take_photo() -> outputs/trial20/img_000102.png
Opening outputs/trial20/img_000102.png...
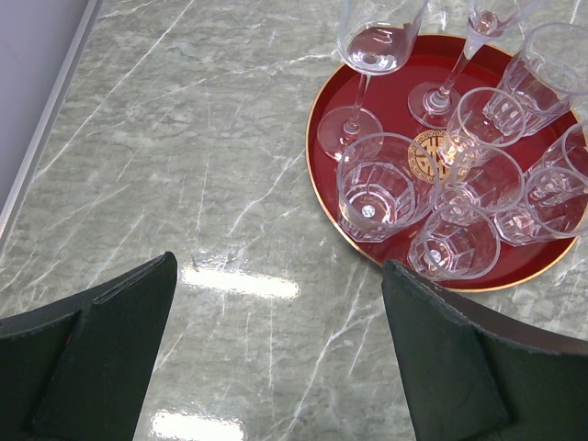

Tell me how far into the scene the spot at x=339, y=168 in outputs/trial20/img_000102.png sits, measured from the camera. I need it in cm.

29.4 cm

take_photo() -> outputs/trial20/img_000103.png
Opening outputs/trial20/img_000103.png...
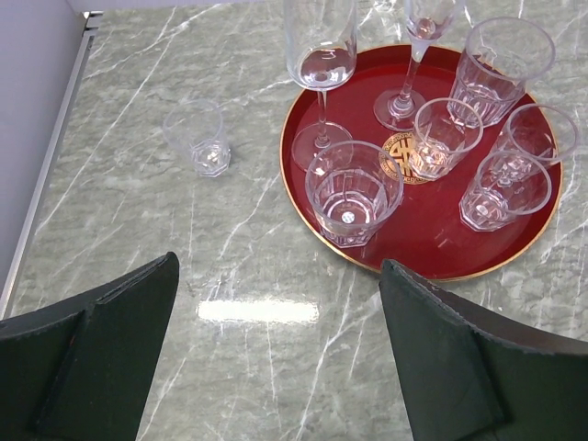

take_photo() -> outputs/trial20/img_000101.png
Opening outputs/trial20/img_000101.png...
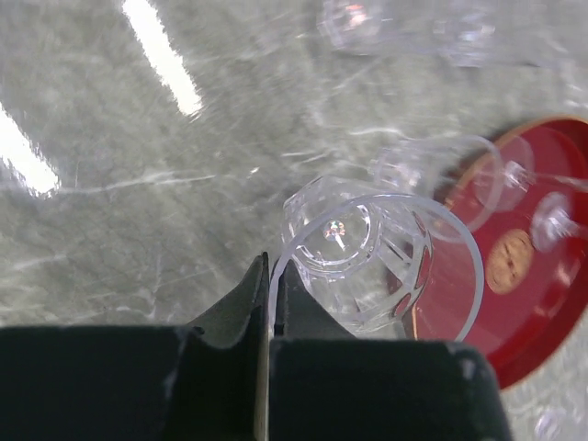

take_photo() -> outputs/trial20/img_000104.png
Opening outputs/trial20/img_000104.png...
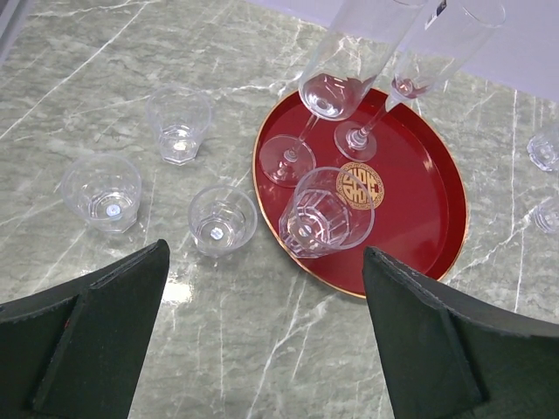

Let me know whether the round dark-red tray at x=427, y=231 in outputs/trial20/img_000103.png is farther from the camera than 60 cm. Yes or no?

no

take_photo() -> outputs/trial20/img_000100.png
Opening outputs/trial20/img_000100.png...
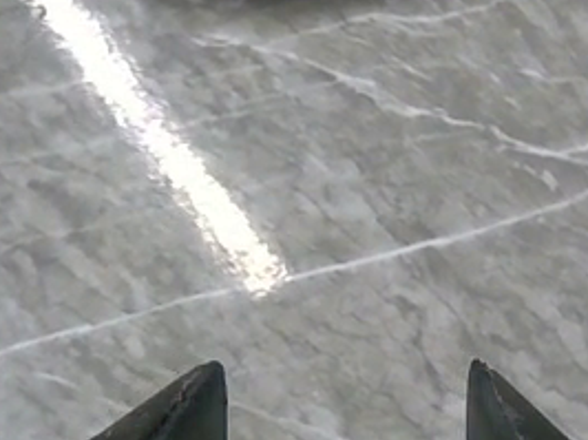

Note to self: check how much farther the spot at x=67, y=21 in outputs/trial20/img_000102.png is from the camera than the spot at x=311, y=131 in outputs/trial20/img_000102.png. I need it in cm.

8.6 cm

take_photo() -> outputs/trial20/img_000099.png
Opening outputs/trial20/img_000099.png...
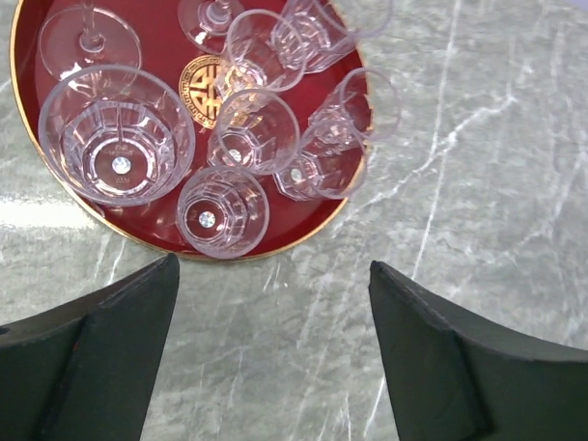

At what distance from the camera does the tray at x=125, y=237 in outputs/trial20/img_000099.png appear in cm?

29.7 cm

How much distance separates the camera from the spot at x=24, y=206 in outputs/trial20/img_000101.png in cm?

19.5 cm

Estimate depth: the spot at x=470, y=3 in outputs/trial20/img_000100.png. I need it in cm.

39.4 cm

